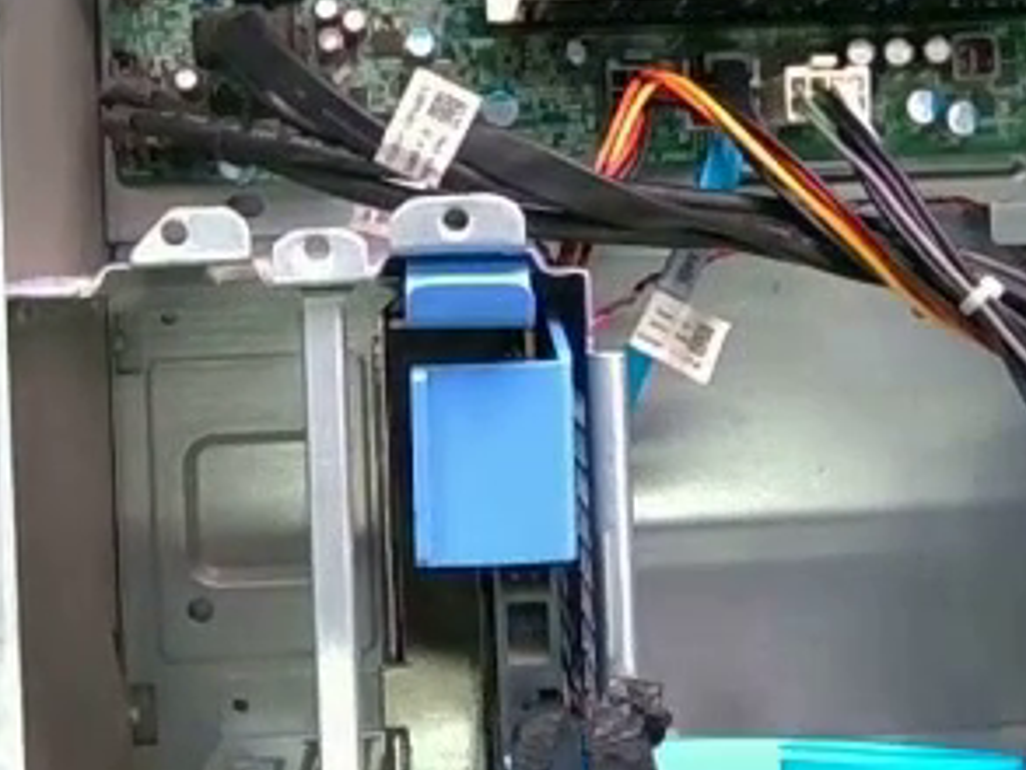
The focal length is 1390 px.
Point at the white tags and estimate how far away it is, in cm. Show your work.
Position in the image: (428, 124)
Edge pixels: (401, 176), (453, 80)
Size in pixels = √((453 − 401)² + (176 − 80)²) = 109 px
True size ≈ 2.1 cm
Distance = focal length × true size / size in pixels = 1390 × 2.1 / 109 = 26.8 cm
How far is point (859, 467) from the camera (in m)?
0.340
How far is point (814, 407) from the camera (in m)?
0.340
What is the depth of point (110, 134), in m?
0.307
